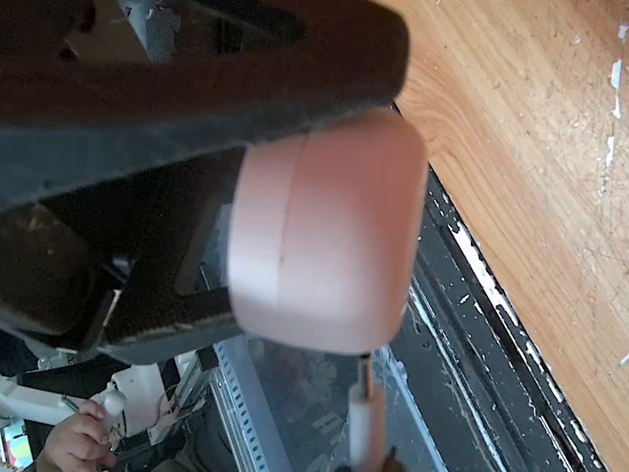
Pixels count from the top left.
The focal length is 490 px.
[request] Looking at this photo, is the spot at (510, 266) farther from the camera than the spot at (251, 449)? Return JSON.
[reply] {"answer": false}
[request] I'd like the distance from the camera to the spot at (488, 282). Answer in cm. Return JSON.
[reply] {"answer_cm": 27.9}
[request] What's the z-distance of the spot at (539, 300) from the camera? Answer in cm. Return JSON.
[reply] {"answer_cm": 24.9}
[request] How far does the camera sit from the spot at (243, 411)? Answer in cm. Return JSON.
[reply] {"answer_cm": 67.1}
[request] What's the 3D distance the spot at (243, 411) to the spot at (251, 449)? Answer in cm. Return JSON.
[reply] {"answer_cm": 4.6}
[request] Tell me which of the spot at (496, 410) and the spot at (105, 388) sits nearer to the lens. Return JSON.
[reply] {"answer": "spot at (496, 410)"}
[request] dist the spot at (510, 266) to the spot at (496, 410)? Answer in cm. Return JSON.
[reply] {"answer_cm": 8.8}
